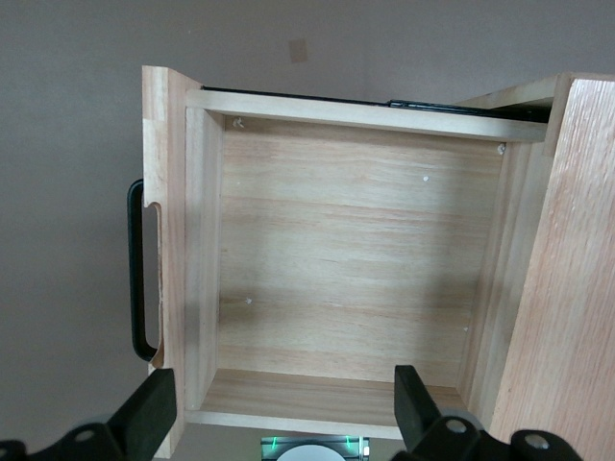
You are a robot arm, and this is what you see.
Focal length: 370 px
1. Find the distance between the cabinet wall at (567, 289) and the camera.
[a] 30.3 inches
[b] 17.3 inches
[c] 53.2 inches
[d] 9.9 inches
d
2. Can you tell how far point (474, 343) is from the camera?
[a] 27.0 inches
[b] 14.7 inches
b
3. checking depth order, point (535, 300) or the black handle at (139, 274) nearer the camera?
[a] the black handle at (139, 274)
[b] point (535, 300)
b
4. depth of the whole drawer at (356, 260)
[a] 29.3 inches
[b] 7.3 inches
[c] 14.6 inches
c
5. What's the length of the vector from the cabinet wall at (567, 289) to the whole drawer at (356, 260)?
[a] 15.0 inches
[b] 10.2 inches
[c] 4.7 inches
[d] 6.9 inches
d
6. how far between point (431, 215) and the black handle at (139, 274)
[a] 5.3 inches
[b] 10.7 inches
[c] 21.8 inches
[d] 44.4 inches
b
